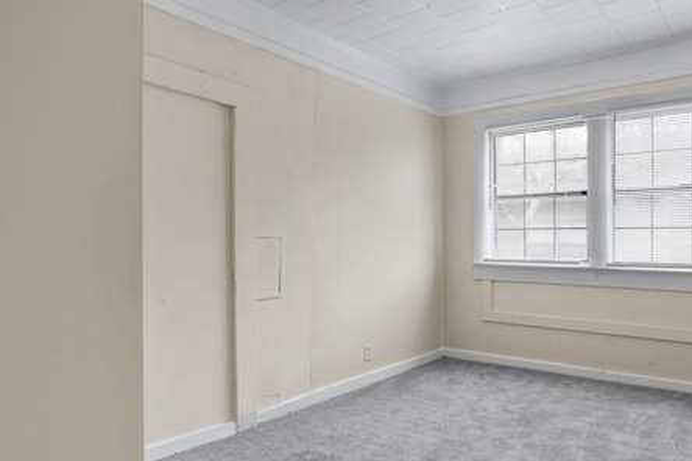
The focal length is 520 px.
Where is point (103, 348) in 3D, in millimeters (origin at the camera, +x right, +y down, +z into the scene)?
(-783, 387, 1770)

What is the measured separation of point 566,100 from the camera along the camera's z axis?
4.38 meters

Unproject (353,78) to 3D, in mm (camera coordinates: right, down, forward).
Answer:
(70, -1202, 4216)

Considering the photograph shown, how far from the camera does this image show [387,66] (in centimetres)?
450

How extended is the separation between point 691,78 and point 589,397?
2.53 metres

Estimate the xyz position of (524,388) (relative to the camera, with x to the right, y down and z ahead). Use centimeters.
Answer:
(142, 126, 396)

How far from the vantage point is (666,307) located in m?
3.83

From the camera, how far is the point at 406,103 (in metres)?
4.75

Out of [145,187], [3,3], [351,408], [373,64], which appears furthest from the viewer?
[373,64]

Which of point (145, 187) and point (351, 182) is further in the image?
point (351, 182)

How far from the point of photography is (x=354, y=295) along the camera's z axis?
420 cm

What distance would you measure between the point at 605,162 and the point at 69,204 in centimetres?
389

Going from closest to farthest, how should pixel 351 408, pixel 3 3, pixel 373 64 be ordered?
pixel 3 3 < pixel 351 408 < pixel 373 64

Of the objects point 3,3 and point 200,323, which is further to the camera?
point 200,323

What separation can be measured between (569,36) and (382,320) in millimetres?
2676

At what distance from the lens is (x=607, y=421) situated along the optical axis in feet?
10.4

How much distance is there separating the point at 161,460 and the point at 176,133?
180 cm

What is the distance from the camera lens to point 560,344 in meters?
4.38

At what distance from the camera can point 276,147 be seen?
11.8 feet

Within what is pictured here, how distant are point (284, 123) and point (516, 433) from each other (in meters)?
2.52

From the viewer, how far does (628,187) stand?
4040 millimetres

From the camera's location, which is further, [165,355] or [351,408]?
[351,408]

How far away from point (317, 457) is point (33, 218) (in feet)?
6.13
